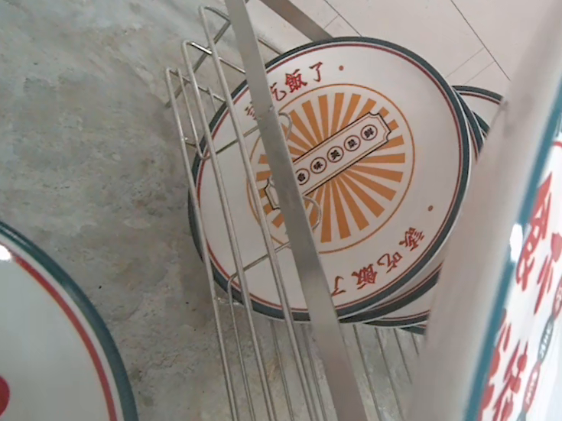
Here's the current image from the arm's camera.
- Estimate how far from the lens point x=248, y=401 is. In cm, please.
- The camera is 31.5 cm from point x=248, y=401.
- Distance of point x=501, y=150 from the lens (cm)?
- Roughly 6.9 cm.
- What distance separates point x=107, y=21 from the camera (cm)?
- 40.8 cm or so.
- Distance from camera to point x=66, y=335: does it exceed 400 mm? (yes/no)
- No
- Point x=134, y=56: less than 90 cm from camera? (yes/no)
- Yes
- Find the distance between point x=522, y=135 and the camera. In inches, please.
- Estimated at 2.7 in.
